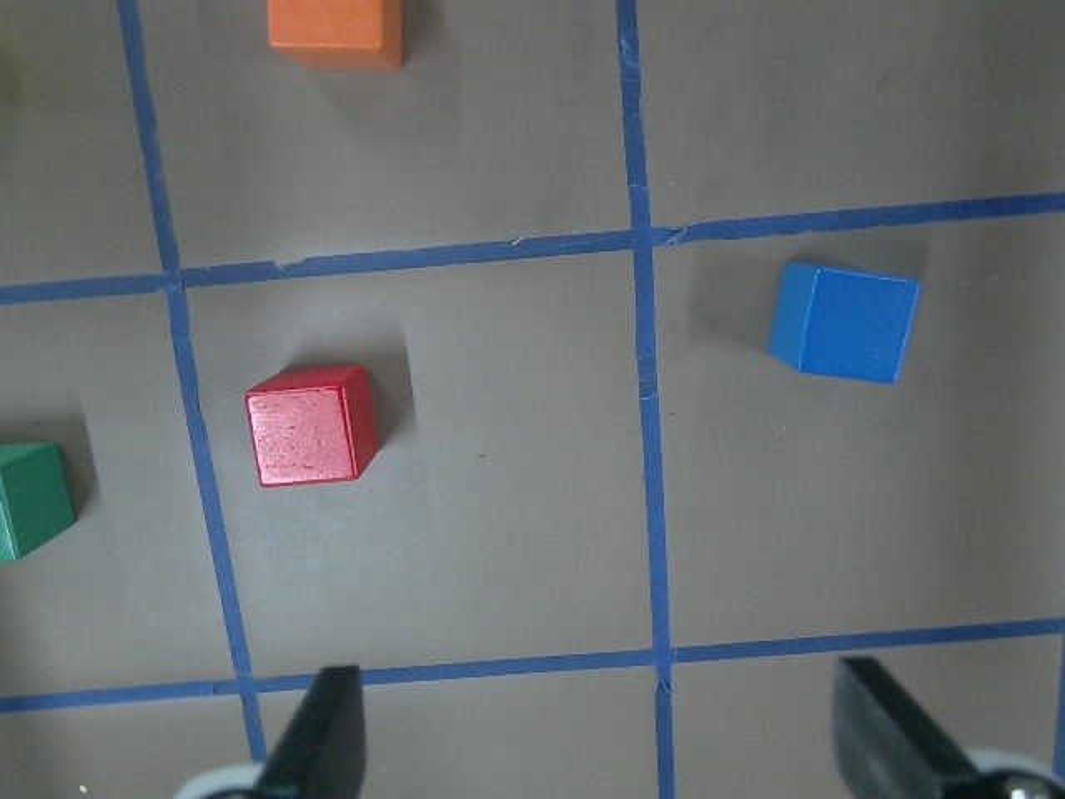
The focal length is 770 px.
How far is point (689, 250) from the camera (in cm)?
39.6
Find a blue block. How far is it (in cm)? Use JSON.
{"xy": [841, 323], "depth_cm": 35.3}
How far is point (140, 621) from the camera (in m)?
0.445
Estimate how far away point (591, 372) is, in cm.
41.0
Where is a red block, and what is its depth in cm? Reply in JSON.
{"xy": [312, 415], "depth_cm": 36.6}
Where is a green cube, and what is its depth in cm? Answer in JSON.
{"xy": [35, 498], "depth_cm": 40.0}
